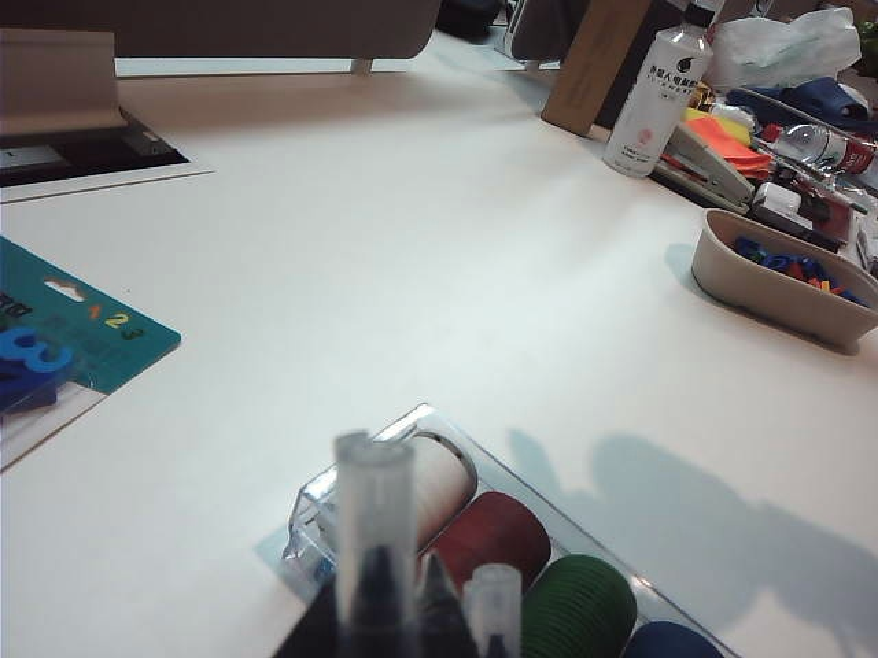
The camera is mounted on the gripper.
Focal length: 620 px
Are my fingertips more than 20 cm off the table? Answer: No
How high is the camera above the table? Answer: 22.9 cm
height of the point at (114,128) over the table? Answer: 0.0 cm
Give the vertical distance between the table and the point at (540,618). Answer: 3.7 cm
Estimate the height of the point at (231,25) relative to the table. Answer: 5.0 cm
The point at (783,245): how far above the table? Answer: 4.0 cm
